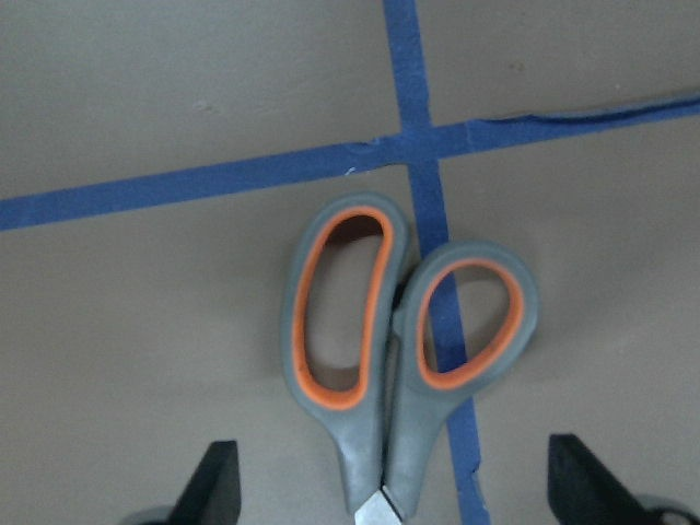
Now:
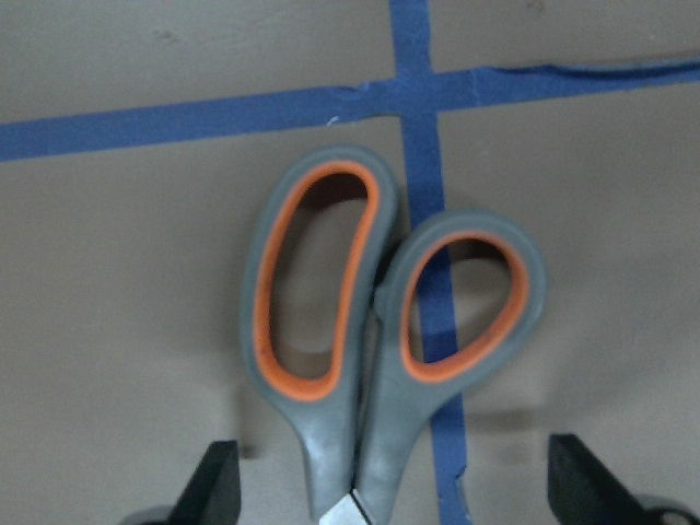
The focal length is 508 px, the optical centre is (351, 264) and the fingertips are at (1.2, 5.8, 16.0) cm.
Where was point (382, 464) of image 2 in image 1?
[407, 462]
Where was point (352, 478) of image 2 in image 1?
[382, 476]
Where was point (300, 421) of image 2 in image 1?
[334, 428]
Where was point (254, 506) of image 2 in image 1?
[296, 505]
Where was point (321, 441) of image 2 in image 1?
[353, 444]
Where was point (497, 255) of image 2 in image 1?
[495, 277]
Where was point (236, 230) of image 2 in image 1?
[273, 267]
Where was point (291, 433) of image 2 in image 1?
[327, 439]
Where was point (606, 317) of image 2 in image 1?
[593, 326]
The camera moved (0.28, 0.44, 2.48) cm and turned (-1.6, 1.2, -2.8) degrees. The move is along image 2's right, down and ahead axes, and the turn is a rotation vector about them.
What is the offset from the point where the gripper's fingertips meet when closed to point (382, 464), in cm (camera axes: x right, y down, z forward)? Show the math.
In image 1: (407, 462)
Lens distortion: small
Corrected for the turn = (407, 462) rotated by (1.6, -1.2, 2.8) degrees = (386, 448)
Shift in y = 448 - 464 = -16 px
Pixels from centre = 448 - 264 = 184 px
Depth = (focal length × move down - pixels from centre × move ahead) / shift = (508 × 0.44 - 184 × 2.48) / (-16) = (223.52 - 456.32) / (-16) = -232.8 / (-16) = 14.6 cm
Right of the camera = (x - centre x) × depth / focal length = (382 - 351) × 14.6 / 508 = 0.9 cm
Down from the camera = (y - centre y) × depth / focal length = (464 - 264) × 14.6 / 508 = 5.7 cm
From the fingertips = (right, down, depth) - fingertips = (0.9, 5.7, 14.6) - (1.2, 5.8, 16.0) = (-0.3, -0.1, -1.4) cm
Between the fingers? yes
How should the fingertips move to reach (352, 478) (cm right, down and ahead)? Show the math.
In image 1: (382, 476)
Lens distortion: small
Corrected for the turn = (382, 476) rotated by (1.6, -1.2, 2.8) degrees = (361, 460)
Shift in y = 460 - 478 = -18 px
Pixels from centre = 460 - 264 = 196 px
Depth = (focal length × move down - pixels from centre × move ahead) / shift = (508 × 0.44 - 196 × 2.48) / (-18) = (223.52 - 486.08) / (-18) = -262.56 / (-18) = 14.6 cm
Right of the camera = (x - centre x) × depth / focal length = (352 - 351) × 14.6 / 508 = 0.0 cm
Down from the camera = (y - centre y) × depth / focal length = (478 - 264) × 14.6 / 508 = 6.2 cm
From the fingertips = (right, down, depth) - fingertips = (0.0, 6.2, 14.6) - (1.2, 5.8, 16.0) = (-1.2, 0.4, -1.4) cm
Between the fingers? yes
